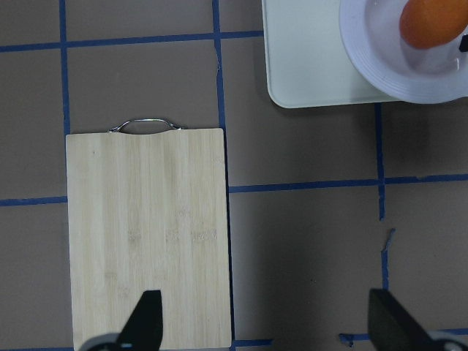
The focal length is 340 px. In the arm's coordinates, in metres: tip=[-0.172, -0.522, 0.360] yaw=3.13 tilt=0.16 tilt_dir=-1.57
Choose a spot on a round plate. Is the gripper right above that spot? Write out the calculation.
Round plate: at (431, 76)
Going straight down, the gripper lands at: (246, 224)
Offset right in the picture ≈ 0.245 m
Offset up in the picture ≈ 0.198 m
Picture right, in the arm's axes = (cos(yaw), sin(yaw)) = (cos(3.13), sin(3.13)) = (-1.000, 0.012)
Picture up, in the arm's axes = (-sin(yaw), cos(yaw)) = (-0.012, -1.000)
Move = offset right × picture right + offset up × picture up = 0.245 × (-1.000, 0.012) + 0.198 × (-0.012, -1.000) = (-0.247, -0.195) m
Goal = tip + move = (-0.172, -0.522) + (-0.247, -0.195) = (-0.419, -0.717) m
Distance to move = √((-0.247)² + (-0.195)²) = 0.315 m
Lined up (within 0.02 m)? 0.315 ≥ 0.02, so no
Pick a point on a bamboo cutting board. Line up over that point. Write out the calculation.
Bamboo cutting board: at (148, 217)
Going straight down, the gripper lands at: (246, 224)
Offset right in the picture ≈ -0.150 m
Offset up in the picture ≈ 0.014 m
Picture right, in the arm's axes = (cos(yaw), sin(yaw)) = (cos(3.13), sin(3.13)) = (-1.000, 0.012)
Picture up, in the arm's axes = (-sin(yaw), cos(yaw)) = (-0.012, -1.000)
Move = offset right × picture right + offset up × picture up = -0.150 × (-1.000, 0.012) + 0.014 × (-0.012, -1.000) = (0.150, -0.016) m
Goal = tip + move = (-0.172, -0.522) + (0.150, -0.016) = (-0.022, -0.538) m
Distance to move = √(0.150² + (-0.016)²) = 0.151 m
Lined up already (within 0.02 m)? 0.151 ≥ 0.02, so no
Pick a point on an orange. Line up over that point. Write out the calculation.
Orange: at (431, 23)
Going straight down, the gripper lands at: (246, 224)
Offset right in the picture ≈ 0.221 m
Offset up in the picture ≈ 0.246 m
Picture right, in the arm's axes = (cos(yaw), sin(yaw)) = (cos(3.13), sin(3.13)) = (-1.000, 0.012)
Picture up, in the arm's axes = (-sin(yaw), cos(yaw)) = (-0.012, -1.000)
Move = offset right × picture right + offset up × picture up = 0.221 × (-1.000, 0.012) + 0.246 × (-0.012, -1.000) = (-0.224, -0.243) m
Goal = tip + move = (-0.172, -0.522) + (-0.224, -0.243) = (-0.396, -0.765) m
Distance to move = √((-0.224)² + (-0.243)²) = 0.330 m
Lined up already (within 0.02 m)? 0.330 ≥ 0.02, so no
